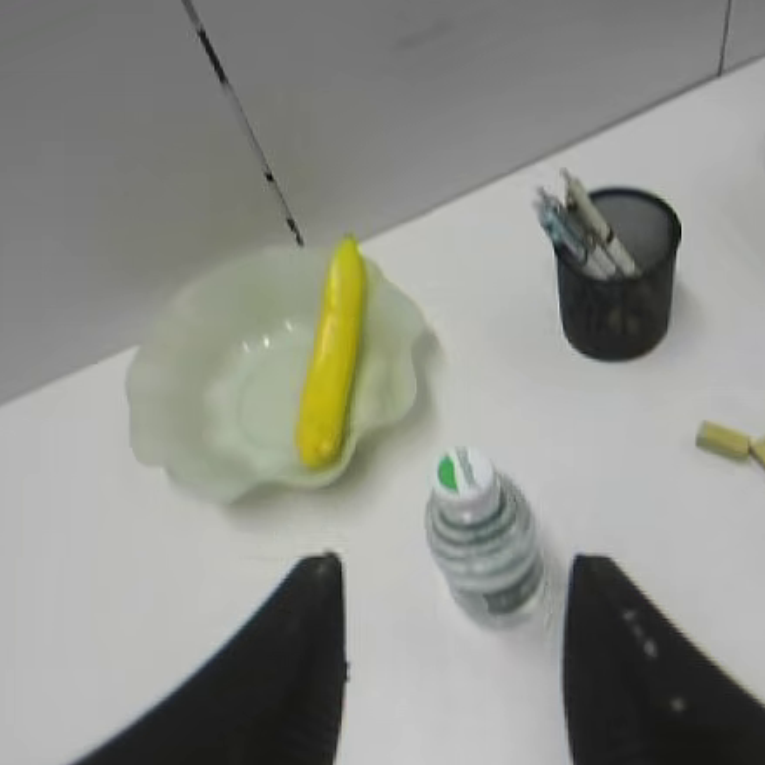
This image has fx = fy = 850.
- Is the bottle at a distance of less than 20 centimetres from the tips of the gripper fingers? (Y/N)
- N.
